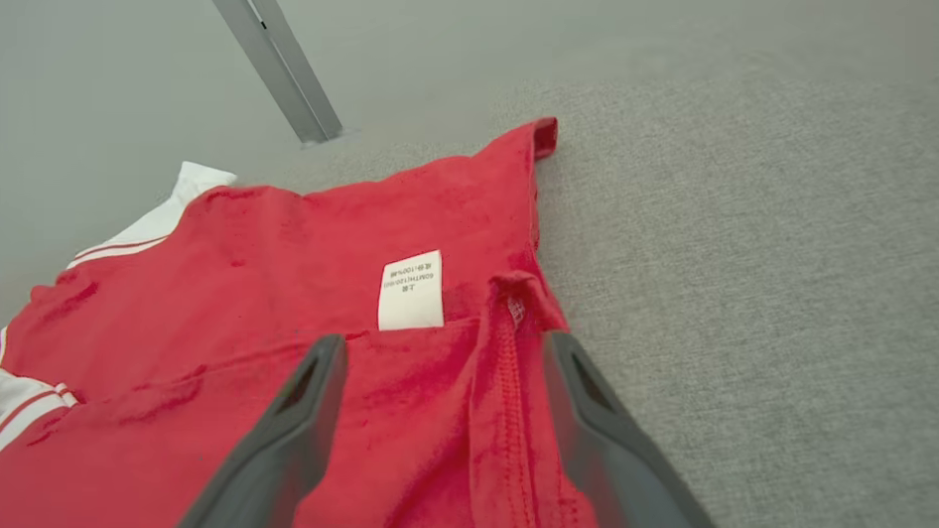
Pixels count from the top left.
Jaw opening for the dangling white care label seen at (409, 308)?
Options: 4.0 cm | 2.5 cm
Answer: 2.5 cm
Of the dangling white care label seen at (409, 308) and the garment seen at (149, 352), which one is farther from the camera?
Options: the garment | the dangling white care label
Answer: the garment
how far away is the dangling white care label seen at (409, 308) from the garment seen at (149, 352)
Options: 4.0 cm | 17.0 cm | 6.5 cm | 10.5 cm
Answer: 17.0 cm
